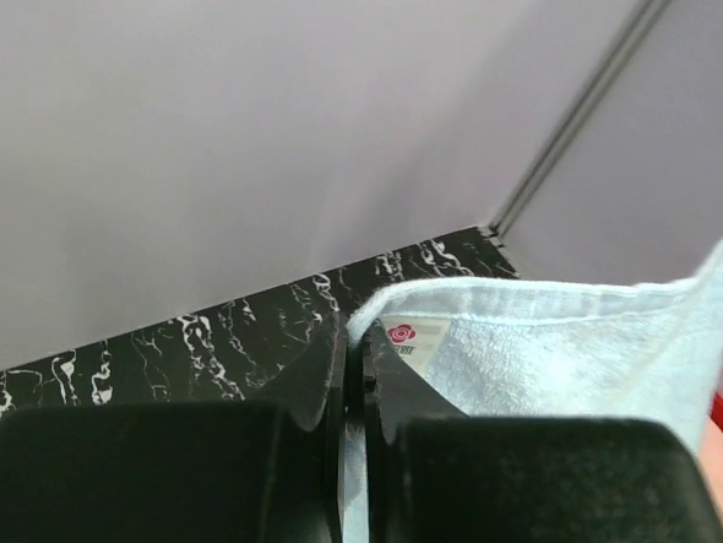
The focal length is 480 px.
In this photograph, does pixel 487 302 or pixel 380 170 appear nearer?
pixel 487 302

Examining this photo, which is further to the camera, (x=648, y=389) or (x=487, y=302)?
(x=648, y=389)

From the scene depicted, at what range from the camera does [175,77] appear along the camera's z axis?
16.24 inches

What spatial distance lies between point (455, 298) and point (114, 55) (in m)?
0.358

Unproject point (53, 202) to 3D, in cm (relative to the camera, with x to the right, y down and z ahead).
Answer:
(-28.8, -6.4, 44.4)

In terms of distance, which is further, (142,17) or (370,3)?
(370,3)

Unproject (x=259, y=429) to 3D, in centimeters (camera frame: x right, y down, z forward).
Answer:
(-0.7, 1.1, 3.4)

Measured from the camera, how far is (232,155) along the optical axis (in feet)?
1.677

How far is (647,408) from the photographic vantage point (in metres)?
0.241

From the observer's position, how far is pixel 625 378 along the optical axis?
8.90 inches

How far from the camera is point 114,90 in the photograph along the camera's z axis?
0.393 m

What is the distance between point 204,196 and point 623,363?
0.452 metres

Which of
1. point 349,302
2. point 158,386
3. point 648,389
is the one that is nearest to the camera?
point 648,389

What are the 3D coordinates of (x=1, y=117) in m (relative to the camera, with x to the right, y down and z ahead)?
(-0.277, -0.119, 0.364)

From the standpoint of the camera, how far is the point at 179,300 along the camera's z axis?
2.175ft

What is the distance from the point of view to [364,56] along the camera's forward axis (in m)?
0.501

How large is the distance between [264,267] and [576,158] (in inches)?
22.64

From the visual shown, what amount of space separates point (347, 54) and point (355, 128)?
0.338ft

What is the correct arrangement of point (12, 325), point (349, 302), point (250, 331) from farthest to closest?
point (349, 302) > point (250, 331) > point (12, 325)

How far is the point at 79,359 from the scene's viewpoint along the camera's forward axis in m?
0.611

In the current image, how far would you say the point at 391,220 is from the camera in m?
0.791

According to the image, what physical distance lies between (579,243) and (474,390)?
0.797 m

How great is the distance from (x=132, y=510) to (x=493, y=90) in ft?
2.333
